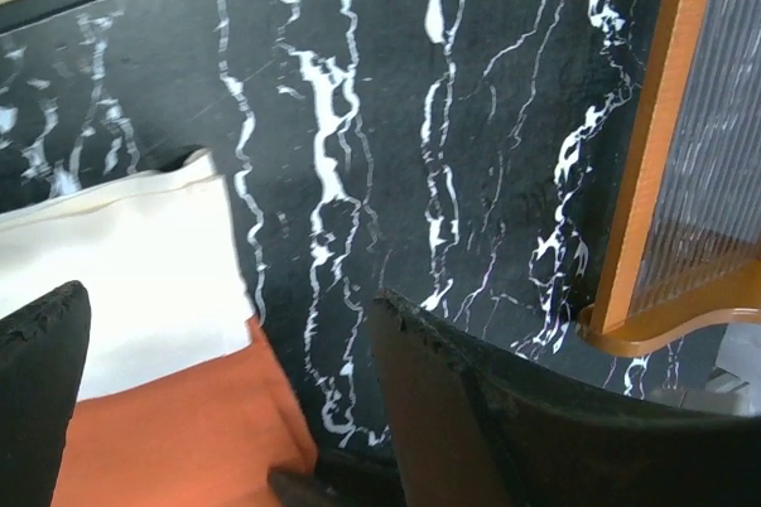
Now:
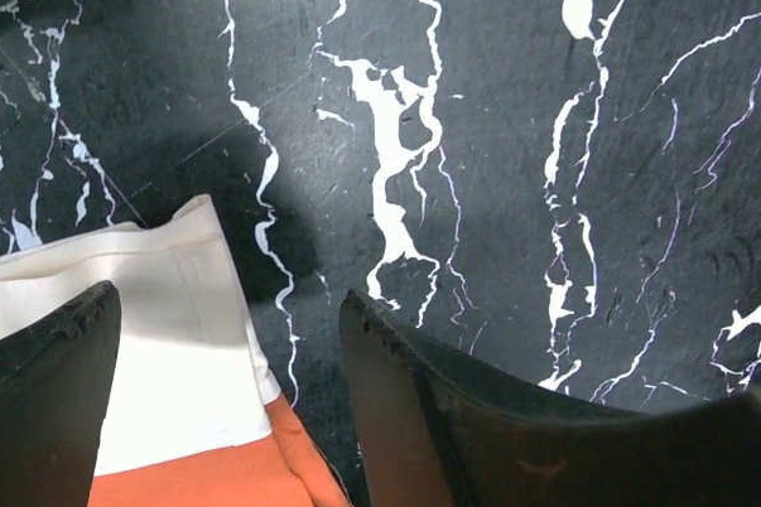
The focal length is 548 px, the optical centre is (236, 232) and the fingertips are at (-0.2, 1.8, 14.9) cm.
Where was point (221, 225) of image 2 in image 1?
[216, 171]
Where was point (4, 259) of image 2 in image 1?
[45, 204]
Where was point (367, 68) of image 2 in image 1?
[311, 57]
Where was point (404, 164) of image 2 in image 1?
[335, 128]
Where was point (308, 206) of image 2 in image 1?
[273, 158]
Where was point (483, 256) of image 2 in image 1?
[387, 198]
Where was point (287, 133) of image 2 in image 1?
[259, 102]
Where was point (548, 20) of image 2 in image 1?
[418, 30]
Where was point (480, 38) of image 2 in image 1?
[379, 39]
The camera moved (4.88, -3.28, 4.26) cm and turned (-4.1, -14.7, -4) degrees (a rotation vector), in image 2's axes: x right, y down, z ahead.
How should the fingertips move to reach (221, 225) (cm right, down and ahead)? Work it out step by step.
Same point in image 1: (216, 171)
Lens distortion: small
Corrected for the turn = (216, 171) rotated by (4.1, 14.7, 4) degrees = (365, 132)
Disparity in x = 365 − 221 = 144 px
Pixels from centre = 365 − 236 = 129 px
Depth = (focal length × move right − pixels from centre × move ahead) / disparity = (548 × 4.88 − 129 × 4.26) / 144 = (2674.24 − 549.54) / 144 = 2124.7 / 144 = 14.8 cm
Right of the camera = (x − centre x) × depth / focal length = (221 − 236) × 14.8 / 548 = -0.4 cm
Down from the camera = (y − centre y) × depth / focal length = (225 − 232) × 14.8 / 548 = -0.2 cm
From the fingertips = (right, down, depth) − fingertips = (-0.4, -0.2, 14.8) − (-0.2, 1.8, 14.9) = (-0.2, -2.0, -0.1) cm
Between the fingers? maybe
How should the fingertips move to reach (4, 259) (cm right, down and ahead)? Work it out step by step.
Same point in image 1: (45, 204)
Lens distortion: small
Corrected for the turn = (45, 204) rotated by (4.1, 14.7, 4) degrees = (196, 159)
Disparity in x = 196 − 4 = 192 px
Pixels from centre = 196 − 236 = -40 px
Depth = (focal length × move right − pixels from centre × move ahead) / disparity = (548 × 4.88 − (-40) × 4.26) / 192 = (2674.24 − (-170.4)) / 192 = 2844.64 / 192 = 14.8 cm
Right of the camera = (x − centre x) × depth / focal length = (4 − 236) × 14.8 / 548 = -6.3 cm
Down from the camera = (y − centre y) × depth / focal length = (259 − 232) × 14.8 / 548 = 0.7 cm
From the fingertips = (right, down, depth) − fingertips = (-6.3, 0.7, 14.8) − (-0.2, 1.8, 14.9) = (-6.1, -1.1, -0.1) cm
Between the fingers? no
